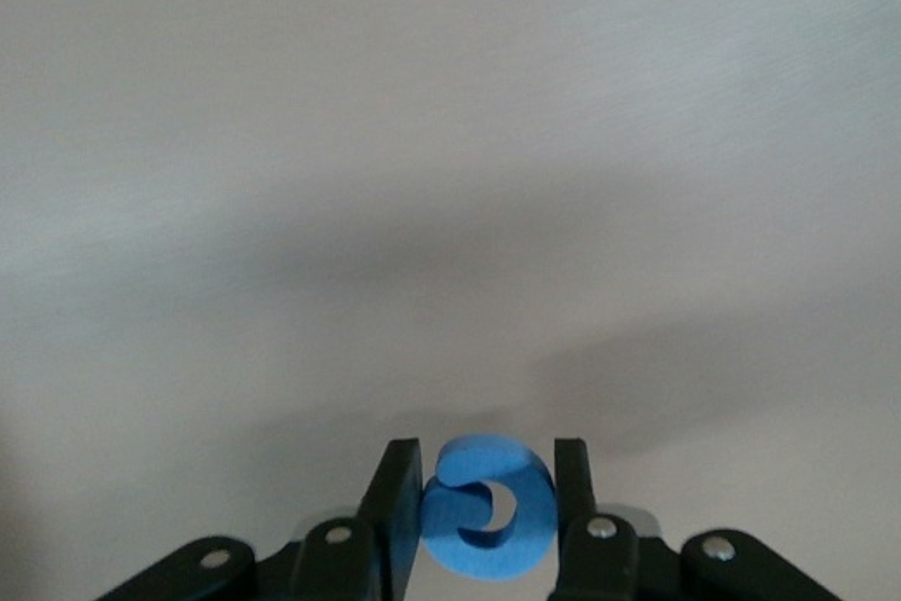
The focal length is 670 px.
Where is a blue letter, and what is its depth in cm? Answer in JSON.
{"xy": [489, 511], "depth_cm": 14.7}
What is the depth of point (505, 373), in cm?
19.7
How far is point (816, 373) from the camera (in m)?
0.193
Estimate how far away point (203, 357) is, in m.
0.201
